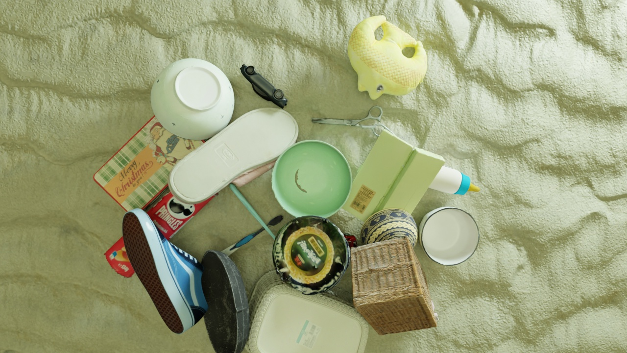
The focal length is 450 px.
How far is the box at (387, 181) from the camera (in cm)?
86.1
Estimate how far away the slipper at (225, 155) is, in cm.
84.2
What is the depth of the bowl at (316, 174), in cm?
86.6
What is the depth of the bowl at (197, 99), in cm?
81.9
